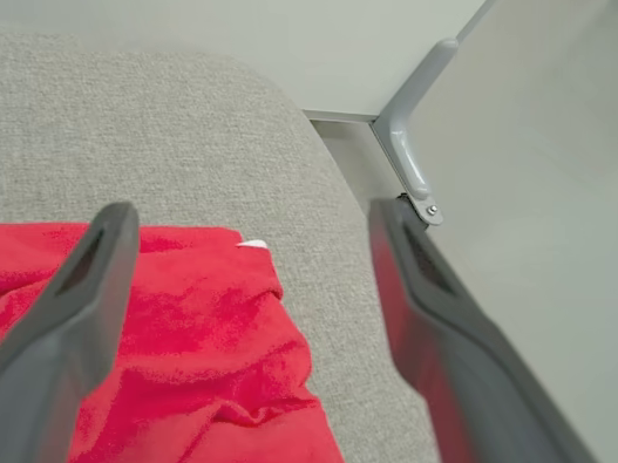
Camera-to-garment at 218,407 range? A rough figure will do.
That's 18 cm.

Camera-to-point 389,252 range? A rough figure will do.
That's 10 cm.

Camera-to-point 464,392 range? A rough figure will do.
That's 8 cm.

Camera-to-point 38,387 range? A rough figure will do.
That's 7 cm.

